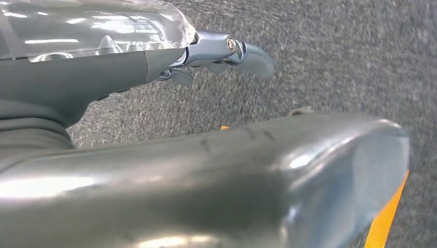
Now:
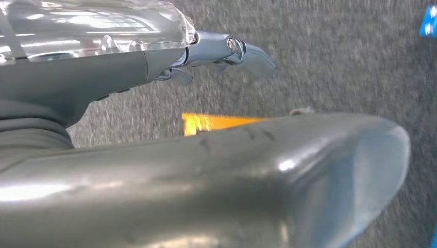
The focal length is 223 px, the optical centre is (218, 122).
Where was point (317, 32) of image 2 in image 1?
[331, 77]
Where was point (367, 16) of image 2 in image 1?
[382, 70]
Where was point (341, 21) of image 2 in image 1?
[356, 70]
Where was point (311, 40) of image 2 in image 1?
[324, 83]
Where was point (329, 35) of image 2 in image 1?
[343, 82]
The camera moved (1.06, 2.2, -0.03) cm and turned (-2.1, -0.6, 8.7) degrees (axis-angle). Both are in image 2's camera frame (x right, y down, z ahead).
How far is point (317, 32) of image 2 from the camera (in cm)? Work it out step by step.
Match in image 1: (331, 77)
Lens distortion: small
With the camera's turn undone = (331, 77) rotated by (2.1, 0.6, -8.7) degrees = (326, 51)
Shift in y = 51 - 32 = 19 px
Pixels from centre = 51 - 122 = -71 px
Depth = (focal length * move down - pixels from centre * move ahead) / shift = (223 * 2.2 - (-71) * (-0.03)) / 19 = (490.6 - 2.13) / 19 = 488.47 / 19 = 25.7 cm
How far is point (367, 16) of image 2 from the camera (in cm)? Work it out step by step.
Match in image 1: (382, 70)
Lens distortion: small
With the camera's turn undone = (382, 70) rotated by (2.1, 0.6, -8.7) degrees = (377, 36)
Shift in y = 36 - 16 = 20 px
Pixels from centre = 36 - 122 = -86 px
Depth = (focal length * move down - pixels from centre * move ahead) / shift = (223 * 2.2 - (-86) * (-0.03)) / 20 = (490.6 - 2.58) / 20 = 488.02 / 20 = 24.4 cm
